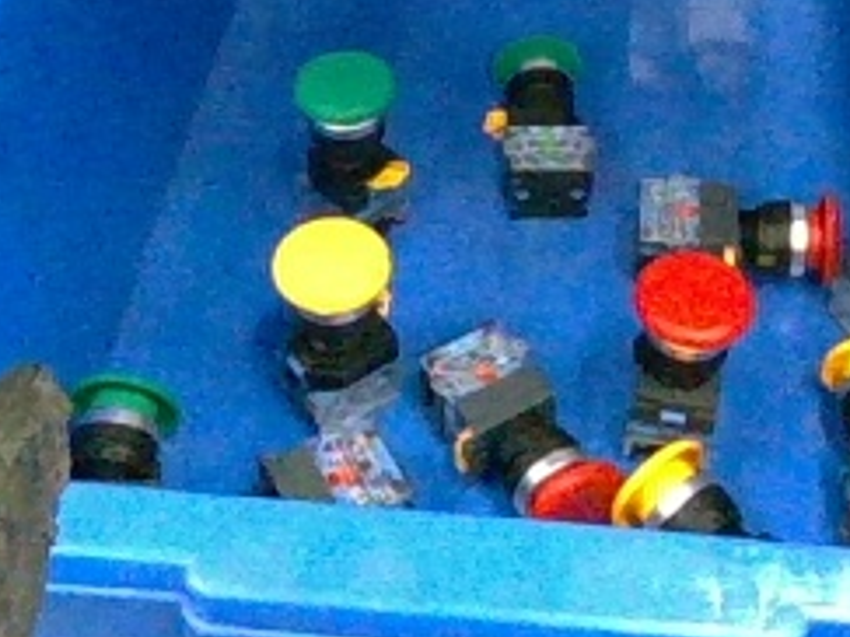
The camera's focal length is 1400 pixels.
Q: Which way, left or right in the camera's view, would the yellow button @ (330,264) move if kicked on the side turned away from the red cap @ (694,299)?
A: Right.
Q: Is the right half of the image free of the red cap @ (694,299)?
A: No.
